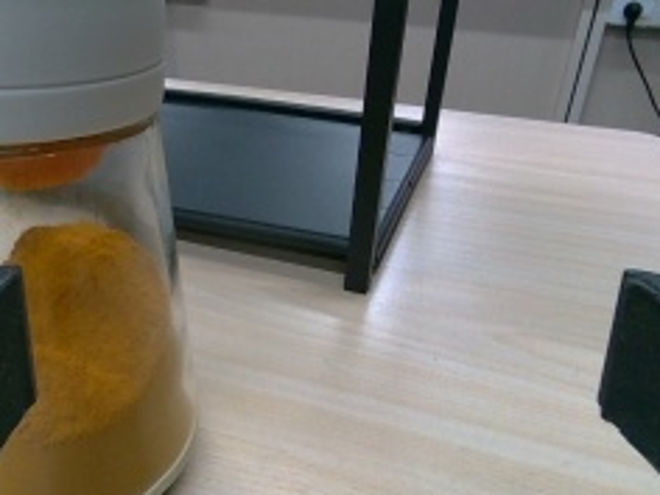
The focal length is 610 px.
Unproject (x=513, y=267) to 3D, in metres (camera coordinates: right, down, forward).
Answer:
(0.098, 0.011, 0.345)

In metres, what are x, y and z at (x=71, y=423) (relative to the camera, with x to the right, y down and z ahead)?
(-0.065, 0.044, 0.146)

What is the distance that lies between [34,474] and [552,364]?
0.679 feet

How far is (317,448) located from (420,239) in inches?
7.13

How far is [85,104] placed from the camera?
0.122 m

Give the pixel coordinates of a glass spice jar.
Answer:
[54,331]

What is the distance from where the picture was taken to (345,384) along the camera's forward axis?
24.3 centimetres

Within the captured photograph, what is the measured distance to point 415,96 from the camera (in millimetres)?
1651

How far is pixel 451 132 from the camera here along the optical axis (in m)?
0.570

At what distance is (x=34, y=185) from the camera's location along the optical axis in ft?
0.409

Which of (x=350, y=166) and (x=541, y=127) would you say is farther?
(x=541, y=127)

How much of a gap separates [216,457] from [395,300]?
0.130 m

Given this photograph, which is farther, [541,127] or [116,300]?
[541,127]

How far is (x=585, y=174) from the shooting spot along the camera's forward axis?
1.612 ft

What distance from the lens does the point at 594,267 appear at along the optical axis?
0.354 metres

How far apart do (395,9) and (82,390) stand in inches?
7.25

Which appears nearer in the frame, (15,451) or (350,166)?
(15,451)

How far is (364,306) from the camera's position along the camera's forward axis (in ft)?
0.969
